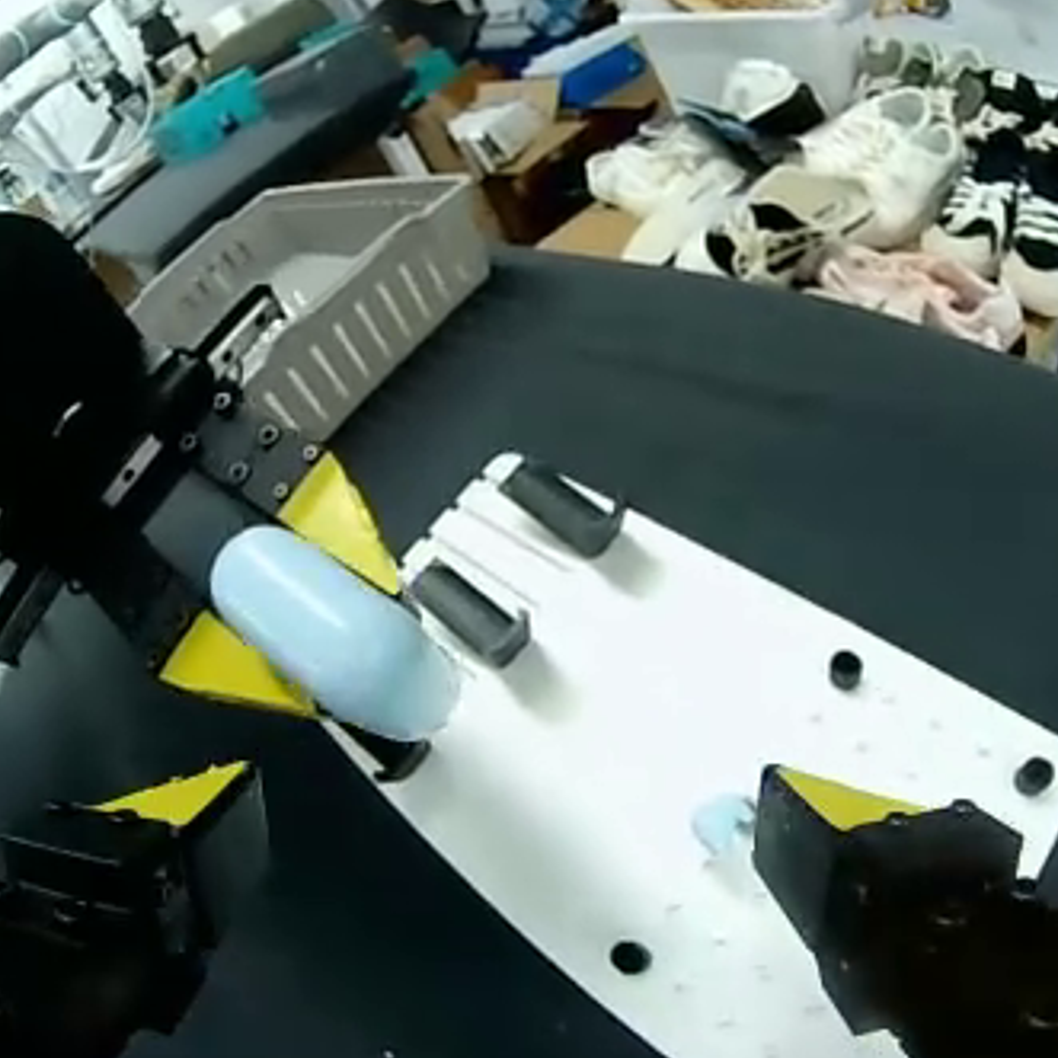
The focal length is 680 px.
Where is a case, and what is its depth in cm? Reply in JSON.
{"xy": [330, 631], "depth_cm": 11.8}
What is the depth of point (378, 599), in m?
0.12
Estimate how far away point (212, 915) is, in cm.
7.5
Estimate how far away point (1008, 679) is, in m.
0.19
